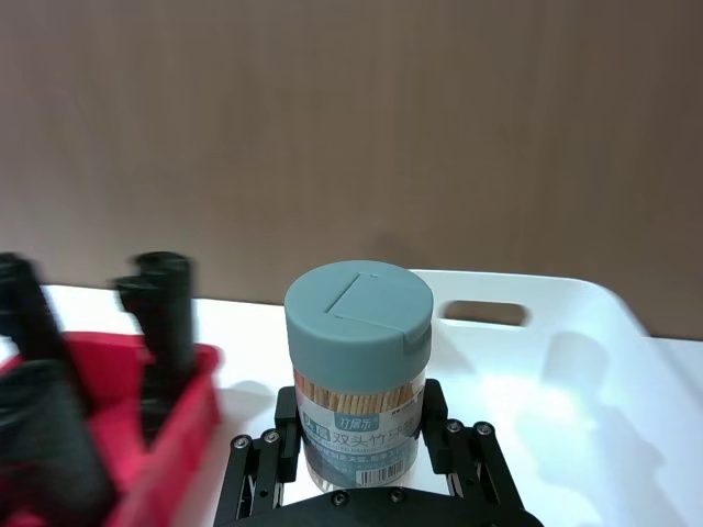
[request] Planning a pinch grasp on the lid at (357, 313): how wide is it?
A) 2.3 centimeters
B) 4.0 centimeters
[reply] B
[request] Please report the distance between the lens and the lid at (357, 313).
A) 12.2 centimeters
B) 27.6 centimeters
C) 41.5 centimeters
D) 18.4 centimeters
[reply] A
